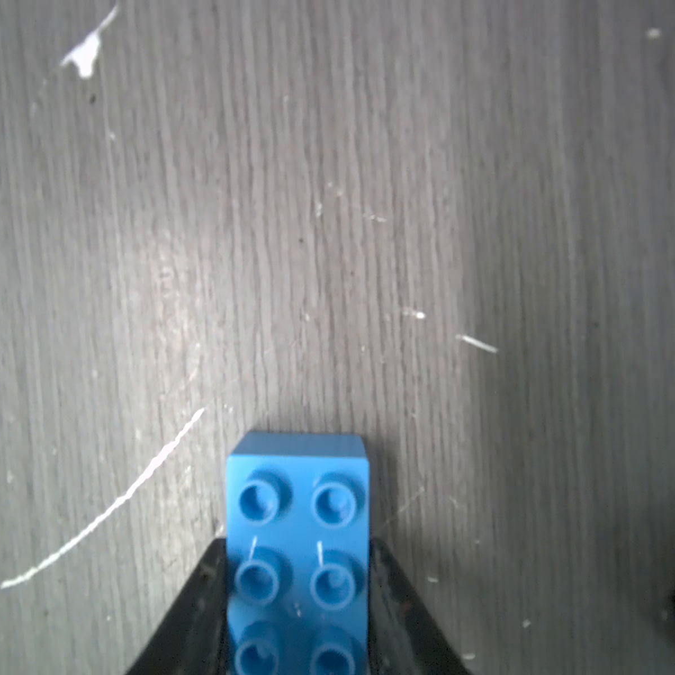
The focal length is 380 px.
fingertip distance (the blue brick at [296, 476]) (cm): 2.5
